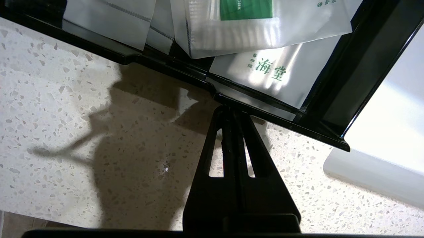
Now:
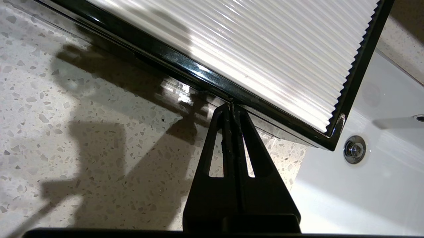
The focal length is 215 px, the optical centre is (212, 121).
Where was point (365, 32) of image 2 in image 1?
out of view
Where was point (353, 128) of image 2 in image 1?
out of view
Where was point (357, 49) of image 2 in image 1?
out of view
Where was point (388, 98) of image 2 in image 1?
out of view
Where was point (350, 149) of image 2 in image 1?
out of view
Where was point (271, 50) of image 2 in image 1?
out of view
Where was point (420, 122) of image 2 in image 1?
out of view
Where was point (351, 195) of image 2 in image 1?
out of view
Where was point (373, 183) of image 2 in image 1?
out of view
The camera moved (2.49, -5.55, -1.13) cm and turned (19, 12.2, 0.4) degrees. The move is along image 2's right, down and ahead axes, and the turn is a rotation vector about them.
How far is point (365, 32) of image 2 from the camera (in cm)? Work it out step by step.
In image 1: out of view, so can't triangulate
Depth by eye ≈ 14.7 cm
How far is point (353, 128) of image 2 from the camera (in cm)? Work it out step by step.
In image 1: out of view, so can't triangulate
Depth by eye ≈ 43.0 cm
